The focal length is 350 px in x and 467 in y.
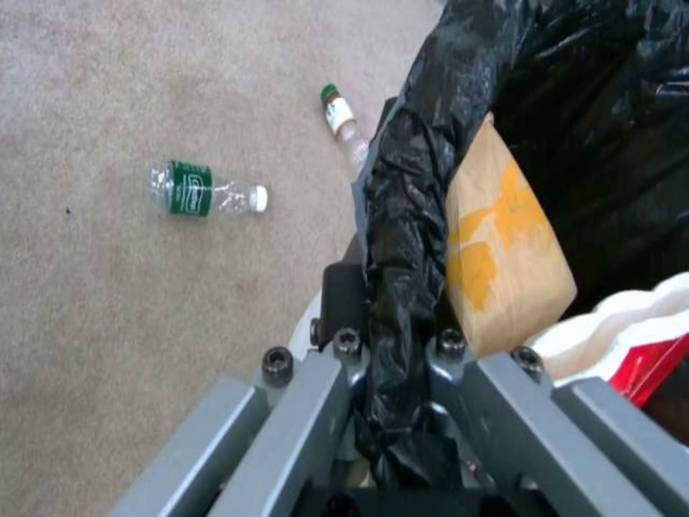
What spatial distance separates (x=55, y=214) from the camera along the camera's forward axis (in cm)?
45.7

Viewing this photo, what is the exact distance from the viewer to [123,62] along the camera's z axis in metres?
0.601

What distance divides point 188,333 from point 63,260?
0.165m

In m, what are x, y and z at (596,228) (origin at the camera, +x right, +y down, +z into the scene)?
(0.140, -0.012, 0.194)

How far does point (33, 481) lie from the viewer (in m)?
0.353

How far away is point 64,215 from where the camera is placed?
46.2 centimetres

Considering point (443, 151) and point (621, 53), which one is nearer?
point (443, 151)

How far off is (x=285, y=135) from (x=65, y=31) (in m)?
0.378

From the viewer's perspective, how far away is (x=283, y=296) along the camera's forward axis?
0.569m

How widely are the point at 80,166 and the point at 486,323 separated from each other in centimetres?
57.6

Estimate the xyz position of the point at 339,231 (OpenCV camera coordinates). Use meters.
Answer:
(-0.008, -0.038, 0.678)

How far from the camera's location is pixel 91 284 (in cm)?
44.5

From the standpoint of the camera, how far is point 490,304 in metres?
0.126

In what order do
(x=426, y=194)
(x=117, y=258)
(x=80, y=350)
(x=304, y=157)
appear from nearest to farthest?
(x=426, y=194) < (x=80, y=350) < (x=117, y=258) < (x=304, y=157)

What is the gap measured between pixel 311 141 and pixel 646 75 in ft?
2.055

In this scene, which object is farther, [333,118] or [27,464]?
[333,118]

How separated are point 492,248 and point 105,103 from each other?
632 mm

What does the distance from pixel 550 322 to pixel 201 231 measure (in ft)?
1.657

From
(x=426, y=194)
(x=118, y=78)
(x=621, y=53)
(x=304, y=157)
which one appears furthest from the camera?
(x=304, y=157)

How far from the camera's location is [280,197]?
2.114 feet

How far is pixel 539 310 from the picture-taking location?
0.464 feet

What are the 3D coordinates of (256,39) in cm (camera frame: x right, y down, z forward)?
(-19.5, -36.7, 78.7)
